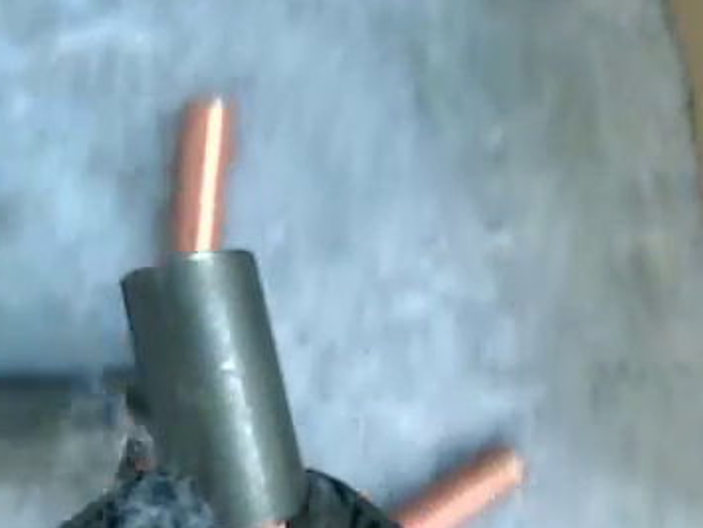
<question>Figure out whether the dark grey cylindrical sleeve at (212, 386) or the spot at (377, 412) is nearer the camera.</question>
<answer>The dark grey cylindrical sleeve at (212, 386), it seems.</answer>
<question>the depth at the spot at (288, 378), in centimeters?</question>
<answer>I'd say 15.3 centimeters.</answer>
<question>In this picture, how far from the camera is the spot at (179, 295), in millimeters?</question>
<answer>That's 97 millimeters.</answer>
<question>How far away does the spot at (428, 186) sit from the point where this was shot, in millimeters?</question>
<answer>150 millimeters, roughly.</answer>
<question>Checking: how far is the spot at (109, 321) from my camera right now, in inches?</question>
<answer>The camera is 5.8 inches from the spot at (109, 321).</answer>
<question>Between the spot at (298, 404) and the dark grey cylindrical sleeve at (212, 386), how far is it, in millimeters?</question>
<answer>Close to 60 millimeters.</answer>
